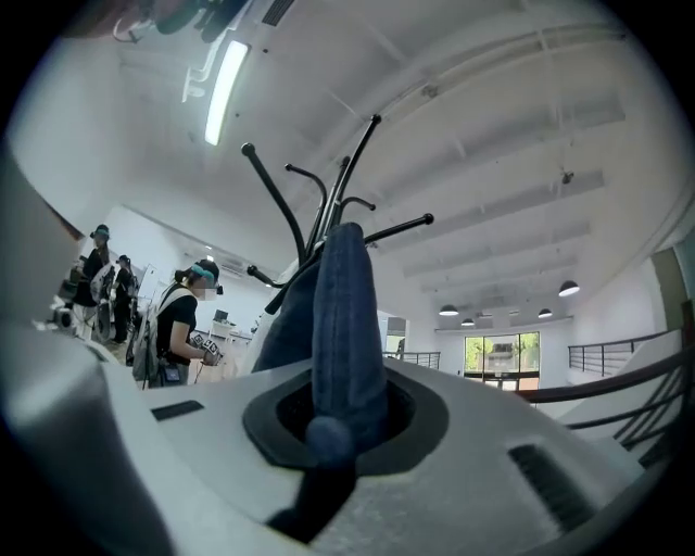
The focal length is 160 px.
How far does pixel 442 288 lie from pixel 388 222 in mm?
3401

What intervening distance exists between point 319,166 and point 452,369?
7.502 meters

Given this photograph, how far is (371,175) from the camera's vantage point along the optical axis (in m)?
2.393

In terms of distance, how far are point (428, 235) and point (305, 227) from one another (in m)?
2.743

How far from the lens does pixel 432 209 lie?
2.807 meters

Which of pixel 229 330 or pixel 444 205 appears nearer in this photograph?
pixel 444 205

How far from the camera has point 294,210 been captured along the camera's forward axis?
3113 mm

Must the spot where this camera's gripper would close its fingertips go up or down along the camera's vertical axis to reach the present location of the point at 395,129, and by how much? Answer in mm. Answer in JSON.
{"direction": "up", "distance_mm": 1839}

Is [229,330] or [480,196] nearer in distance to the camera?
[480,196]

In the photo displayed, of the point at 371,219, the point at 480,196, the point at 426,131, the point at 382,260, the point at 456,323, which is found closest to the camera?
the point at 426,131

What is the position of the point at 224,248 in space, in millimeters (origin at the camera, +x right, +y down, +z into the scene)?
(-2221, -465, 2498)

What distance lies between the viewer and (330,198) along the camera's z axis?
0.344 metres

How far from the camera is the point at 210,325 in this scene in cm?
536.7

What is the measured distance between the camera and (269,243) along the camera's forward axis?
3097 millimetres

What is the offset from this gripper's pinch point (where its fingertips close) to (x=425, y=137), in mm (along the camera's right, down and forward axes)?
(1007, -1852, 1562)

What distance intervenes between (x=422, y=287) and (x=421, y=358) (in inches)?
105.48

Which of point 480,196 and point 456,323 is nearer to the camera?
point 480,196

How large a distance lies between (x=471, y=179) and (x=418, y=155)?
38.56 inches

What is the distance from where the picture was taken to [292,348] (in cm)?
11.2

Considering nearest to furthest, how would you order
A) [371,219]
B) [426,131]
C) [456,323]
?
1. [426,131]
2. [371,219]
3. [456,323]

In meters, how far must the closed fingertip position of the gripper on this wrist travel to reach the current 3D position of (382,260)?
4.598

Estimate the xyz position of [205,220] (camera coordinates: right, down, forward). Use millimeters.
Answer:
(-2497, -930, 2253)

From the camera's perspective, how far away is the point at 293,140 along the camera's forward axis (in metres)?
1.824

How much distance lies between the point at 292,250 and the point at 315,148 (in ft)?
6.778

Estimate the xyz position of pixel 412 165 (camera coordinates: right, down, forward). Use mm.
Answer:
(949, -1635, 2116)

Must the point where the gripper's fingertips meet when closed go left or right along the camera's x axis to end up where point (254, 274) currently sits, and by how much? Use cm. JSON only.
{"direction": "left", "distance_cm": 17.7}

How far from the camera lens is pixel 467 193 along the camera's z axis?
2300mm
